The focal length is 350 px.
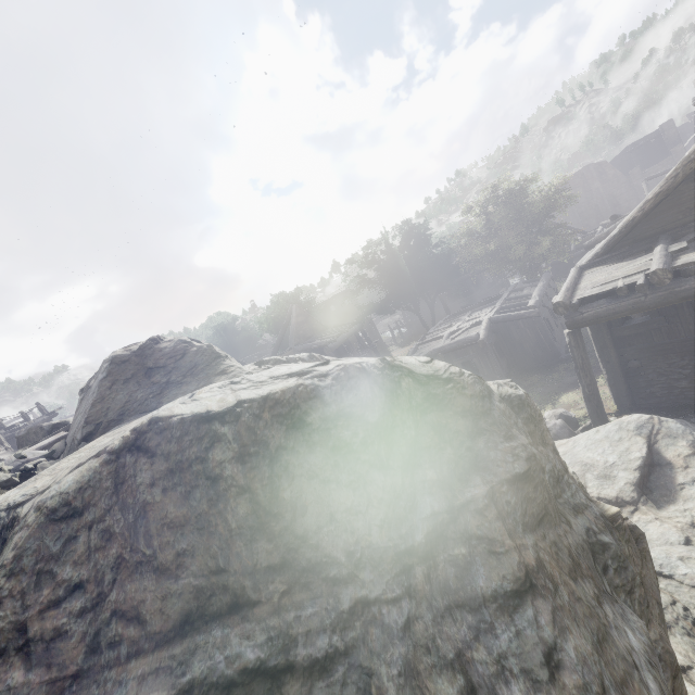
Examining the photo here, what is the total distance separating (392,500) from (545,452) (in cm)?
155

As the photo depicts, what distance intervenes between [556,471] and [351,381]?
1.78 metres

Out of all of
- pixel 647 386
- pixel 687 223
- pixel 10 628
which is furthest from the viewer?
pixel 647 386

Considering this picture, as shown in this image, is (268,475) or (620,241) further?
(620,241)

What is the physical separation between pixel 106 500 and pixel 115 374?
5.87 ft

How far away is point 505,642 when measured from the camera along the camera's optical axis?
1.17 meters

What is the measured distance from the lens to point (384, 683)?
108cm

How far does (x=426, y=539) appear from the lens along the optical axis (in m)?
1.43

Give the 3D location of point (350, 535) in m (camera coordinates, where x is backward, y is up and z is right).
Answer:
(-1.36, -0.74, 0.01)

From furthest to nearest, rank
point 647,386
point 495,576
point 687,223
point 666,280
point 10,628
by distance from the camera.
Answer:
point 647,386 → point 687,223 → point 666,280 → point 495,576 → point 10,628

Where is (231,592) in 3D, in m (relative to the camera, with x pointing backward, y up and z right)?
(-1.21, -0.85, -0.40)

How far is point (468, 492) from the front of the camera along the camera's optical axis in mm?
1567

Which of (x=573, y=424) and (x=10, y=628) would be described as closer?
(x=10, y=628)

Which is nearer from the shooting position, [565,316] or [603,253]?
[565,316]

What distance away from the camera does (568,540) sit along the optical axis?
177 cm

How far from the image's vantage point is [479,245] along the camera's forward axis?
28.0 m

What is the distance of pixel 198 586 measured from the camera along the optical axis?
117 cm

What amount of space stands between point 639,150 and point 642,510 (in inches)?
3104

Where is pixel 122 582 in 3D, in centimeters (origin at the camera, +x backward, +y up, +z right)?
(-108, -73, -70)

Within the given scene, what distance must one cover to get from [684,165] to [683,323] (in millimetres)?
4089

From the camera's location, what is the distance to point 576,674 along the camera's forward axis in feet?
3.67

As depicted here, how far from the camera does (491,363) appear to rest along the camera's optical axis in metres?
17.0

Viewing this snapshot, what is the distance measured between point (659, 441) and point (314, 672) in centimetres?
896
